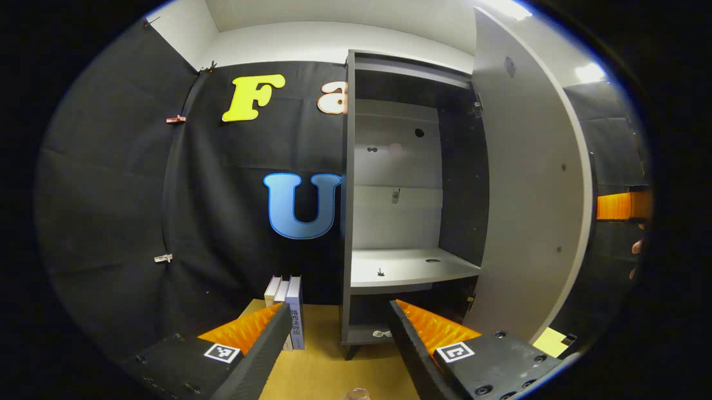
Input: Estimate how far from the lens pixel [319, 55] is. Report lengths in centimeters. Round it. Answer in JSON.
Output: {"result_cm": 88}
Input: Which one's nearer, pixel [330, 206] or pixel [463, 210]? Answer in JSON.
Output: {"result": "pixel [463, 210]"}
Input: Measure pixel [472, 227] to pixel [463, 210], straight line. Report lengths in centimeters. Round it. Answer in JSON.
Output: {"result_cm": 8}
Input: Between pixel [233, 270] and pixel [319, 55], what's the distance, in centimeters? Round it. Answer in JSON.
Output: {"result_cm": 135}
Input: what depth is pixel [472, 227] at
Report lengths in centimeters. Round it. Answer in JSON.
Output: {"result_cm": 53}
Input: Compute the depth of pixel [188, 239] in camera coordinates. Report lengths in centimeters. Round it. Answer in JSON.
Output: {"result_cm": 68}
Input: I'd like the distance from the camera to pixel [414, 228]. Report lengths in centimeters. Round it. Answer in JSON.
Output: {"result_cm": 72}
